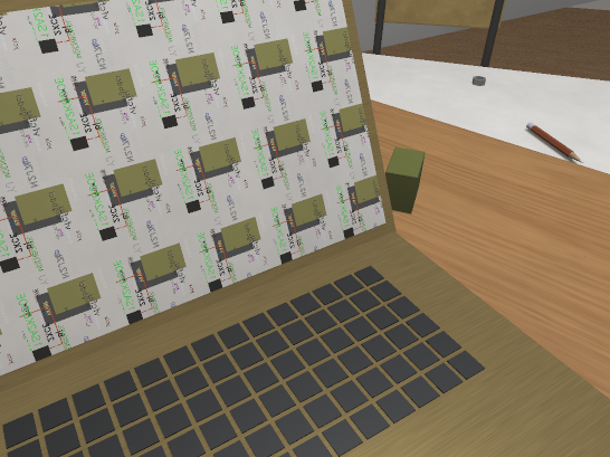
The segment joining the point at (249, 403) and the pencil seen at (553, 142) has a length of 46 cm.
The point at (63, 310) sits 31 cm from the camera.
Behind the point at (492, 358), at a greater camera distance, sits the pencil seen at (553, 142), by 25 cm.
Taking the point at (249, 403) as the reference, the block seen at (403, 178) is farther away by 16 cm.
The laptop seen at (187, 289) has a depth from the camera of 35 cm.
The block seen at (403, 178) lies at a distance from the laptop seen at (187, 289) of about 22 cm.
